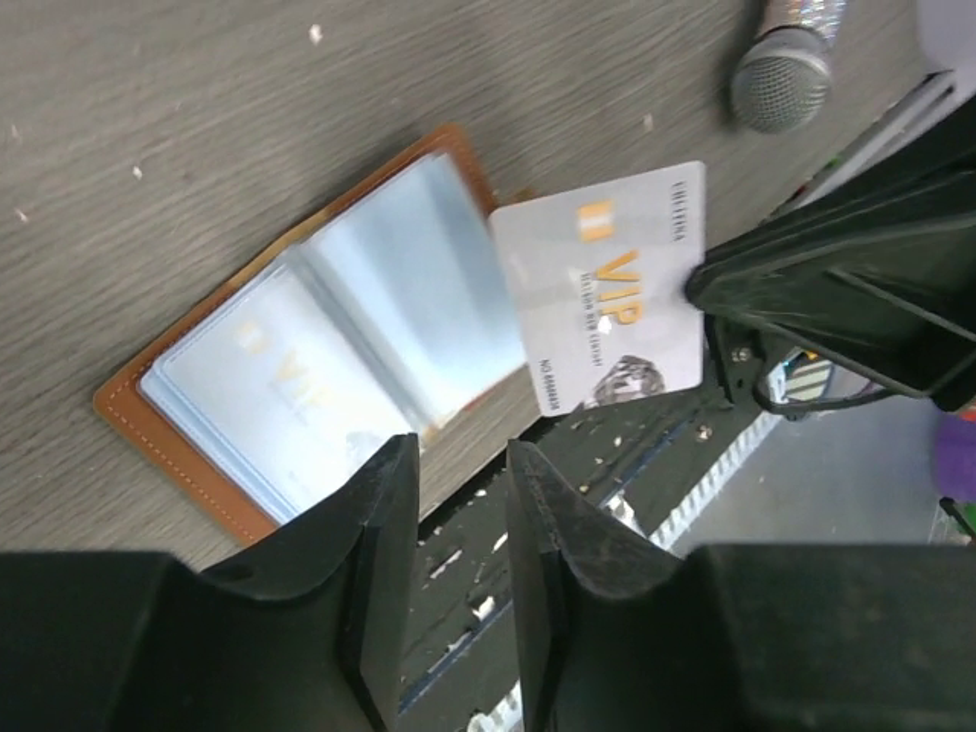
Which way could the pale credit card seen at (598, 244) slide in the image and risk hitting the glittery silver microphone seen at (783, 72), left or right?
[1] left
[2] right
[2] right

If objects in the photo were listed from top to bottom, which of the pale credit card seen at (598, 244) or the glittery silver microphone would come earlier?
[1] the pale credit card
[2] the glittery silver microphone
[2] the glittery silver microphone

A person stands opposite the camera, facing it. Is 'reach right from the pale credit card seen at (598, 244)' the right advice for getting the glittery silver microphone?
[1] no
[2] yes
[1] no

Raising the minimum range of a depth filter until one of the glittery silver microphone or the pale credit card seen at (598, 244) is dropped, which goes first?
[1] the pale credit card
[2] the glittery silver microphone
[1] the pale credit card

